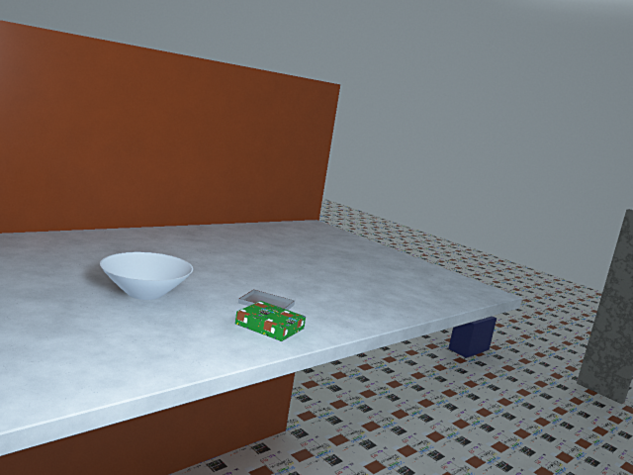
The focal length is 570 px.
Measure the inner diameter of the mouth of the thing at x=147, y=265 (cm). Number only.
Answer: 16
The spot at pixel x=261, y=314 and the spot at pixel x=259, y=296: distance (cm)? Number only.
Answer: 15
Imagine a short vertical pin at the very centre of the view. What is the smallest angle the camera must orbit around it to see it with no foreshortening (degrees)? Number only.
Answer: 14
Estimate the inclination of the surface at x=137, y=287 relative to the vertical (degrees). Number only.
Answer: 42
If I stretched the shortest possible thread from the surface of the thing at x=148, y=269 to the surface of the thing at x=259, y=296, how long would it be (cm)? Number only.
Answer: 10
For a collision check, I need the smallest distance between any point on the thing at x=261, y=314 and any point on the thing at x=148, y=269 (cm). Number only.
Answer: 12
